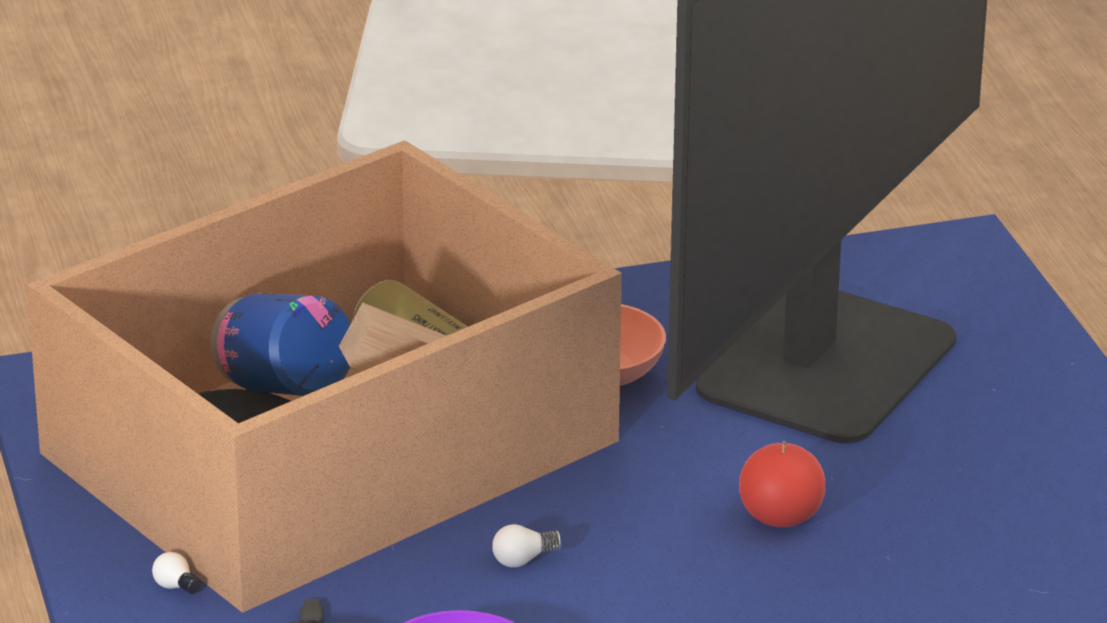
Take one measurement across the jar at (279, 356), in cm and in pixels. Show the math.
Actual span ≈ 8.4 cm
Edges: (278, 393), (283, 294)
Span in pixels = √((283 − 278)² + (393 − 294)²) = 99 px
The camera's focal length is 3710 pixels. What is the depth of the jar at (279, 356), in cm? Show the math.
Distance from the camera = focal length × actual span ÷ span in pixels = 3710 × 8.4 ÷ 99 = 314.8 cm
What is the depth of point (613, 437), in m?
3.214
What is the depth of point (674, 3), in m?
4.477
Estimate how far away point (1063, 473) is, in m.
3.181
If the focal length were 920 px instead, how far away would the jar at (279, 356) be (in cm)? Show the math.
Distance from the camera = focal length × actual span ÷ span in pixels = 920 × 8.4 ÷ 99 = 78.1 cm
